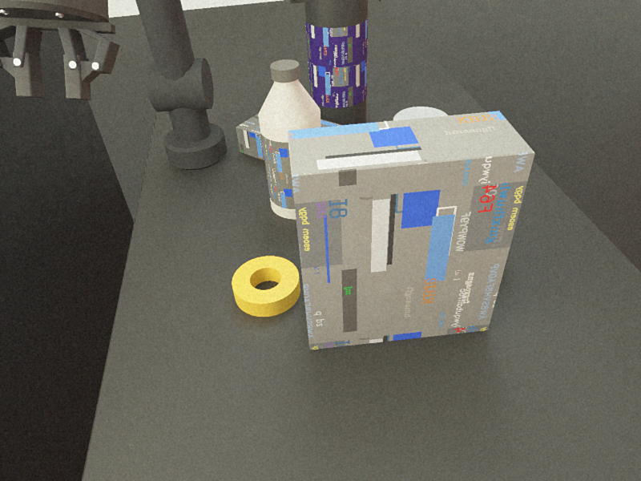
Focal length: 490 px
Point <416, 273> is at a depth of 397 mm.
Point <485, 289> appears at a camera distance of 417 mm.
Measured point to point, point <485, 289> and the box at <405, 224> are 109 mm apart.
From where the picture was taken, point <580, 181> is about 2169 mm away.
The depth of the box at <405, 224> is 362 mm.
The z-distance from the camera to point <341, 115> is 742 mm.
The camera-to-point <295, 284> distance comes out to 486 mm.
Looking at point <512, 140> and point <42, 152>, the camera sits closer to point <512, 140>.
